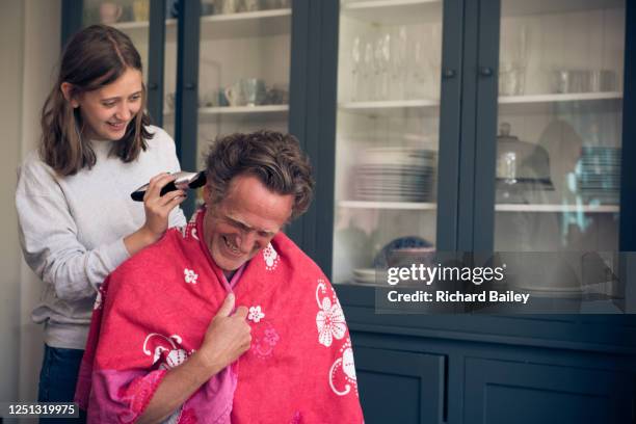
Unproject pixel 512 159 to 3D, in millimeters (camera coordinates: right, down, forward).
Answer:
(670, -180, 2619)

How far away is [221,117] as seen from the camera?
10.3 feet

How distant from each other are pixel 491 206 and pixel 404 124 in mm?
468

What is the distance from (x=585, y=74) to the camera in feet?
8.37

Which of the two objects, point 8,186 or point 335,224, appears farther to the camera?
point 8,186

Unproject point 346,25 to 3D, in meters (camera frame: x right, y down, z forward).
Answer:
(0.11, -0.70, 2.86)

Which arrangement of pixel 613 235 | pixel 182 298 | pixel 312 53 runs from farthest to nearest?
pixel 312 53, pixel 613 235, pixel 182 298

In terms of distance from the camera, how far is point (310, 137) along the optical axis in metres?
2.88

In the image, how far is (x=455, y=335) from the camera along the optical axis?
256 centimetres

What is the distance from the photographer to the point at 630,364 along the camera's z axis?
234 cm

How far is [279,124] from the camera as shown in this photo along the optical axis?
9.86ft

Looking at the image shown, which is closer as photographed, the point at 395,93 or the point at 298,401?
the point at 298,401

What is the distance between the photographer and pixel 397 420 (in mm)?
2646

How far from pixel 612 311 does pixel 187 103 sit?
1.82m

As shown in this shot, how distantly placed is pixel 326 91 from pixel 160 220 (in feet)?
4.38

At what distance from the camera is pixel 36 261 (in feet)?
5.83

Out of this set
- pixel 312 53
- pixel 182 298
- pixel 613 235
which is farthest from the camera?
pixel 312 53

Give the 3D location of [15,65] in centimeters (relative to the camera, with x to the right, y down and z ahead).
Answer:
(-133, -64, 333)

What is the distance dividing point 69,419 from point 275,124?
5.17 feet

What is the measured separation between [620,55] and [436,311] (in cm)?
103

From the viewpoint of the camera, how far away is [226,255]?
1.63 metres

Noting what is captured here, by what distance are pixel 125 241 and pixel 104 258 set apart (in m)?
0.06

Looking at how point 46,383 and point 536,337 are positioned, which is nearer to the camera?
point 46,383
